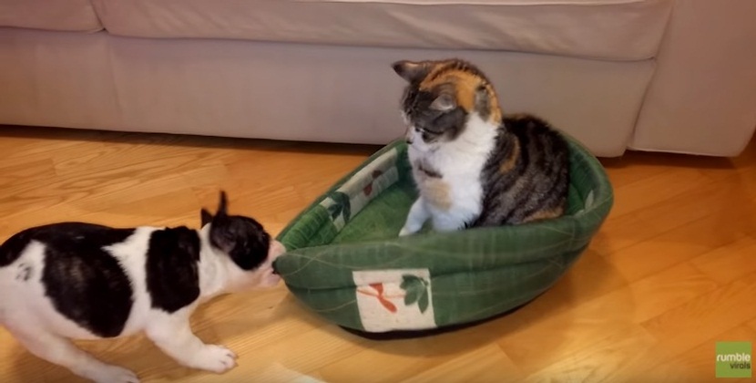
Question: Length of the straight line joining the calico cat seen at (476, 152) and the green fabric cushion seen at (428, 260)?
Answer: It's about 20 cm.

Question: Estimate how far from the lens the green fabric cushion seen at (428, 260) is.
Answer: It's 159 cm away.

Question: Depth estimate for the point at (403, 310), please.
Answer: Roughly 163 cm.

